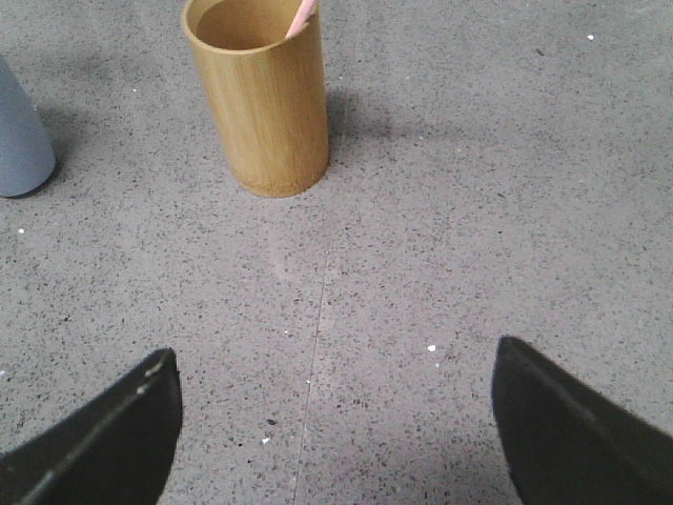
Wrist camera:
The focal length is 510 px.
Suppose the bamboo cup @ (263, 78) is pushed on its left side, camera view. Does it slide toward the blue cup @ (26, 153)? no
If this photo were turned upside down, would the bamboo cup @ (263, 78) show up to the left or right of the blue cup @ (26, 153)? left
